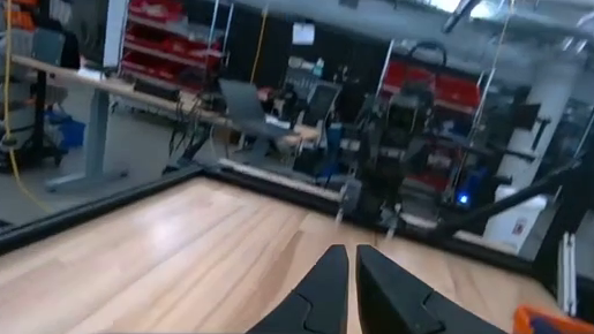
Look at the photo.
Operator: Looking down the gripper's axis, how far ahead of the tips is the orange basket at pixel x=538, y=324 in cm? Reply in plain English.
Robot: About 24.0 centimeters along the axis.
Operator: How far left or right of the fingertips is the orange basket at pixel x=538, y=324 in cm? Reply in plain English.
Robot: Best guess: 23.0 centimeters to the right.
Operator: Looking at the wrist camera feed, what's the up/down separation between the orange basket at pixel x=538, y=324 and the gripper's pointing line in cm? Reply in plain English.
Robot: Nudge it 21.3 centimeters down.
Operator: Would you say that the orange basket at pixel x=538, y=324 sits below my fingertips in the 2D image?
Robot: Yes.
